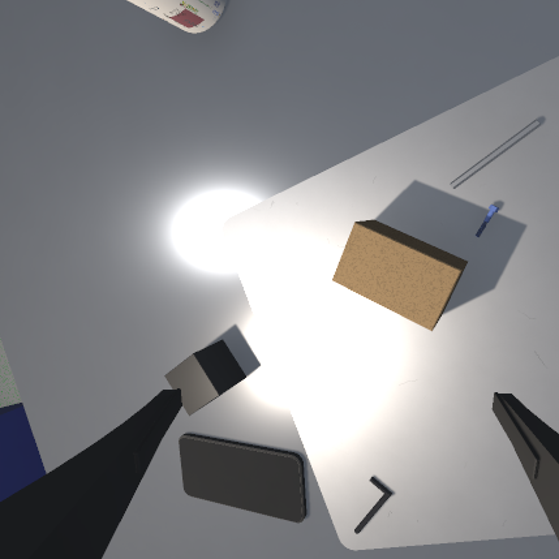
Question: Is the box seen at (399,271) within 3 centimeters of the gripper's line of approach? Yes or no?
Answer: No.

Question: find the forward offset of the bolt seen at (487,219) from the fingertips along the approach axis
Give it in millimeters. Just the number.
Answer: 222

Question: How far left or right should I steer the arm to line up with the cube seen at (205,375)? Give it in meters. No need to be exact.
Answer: 0.12 left

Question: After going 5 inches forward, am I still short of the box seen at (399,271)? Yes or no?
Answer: Yes.

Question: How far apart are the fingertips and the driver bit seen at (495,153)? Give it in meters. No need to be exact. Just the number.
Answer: 0.26

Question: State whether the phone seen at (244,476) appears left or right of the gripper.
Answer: left

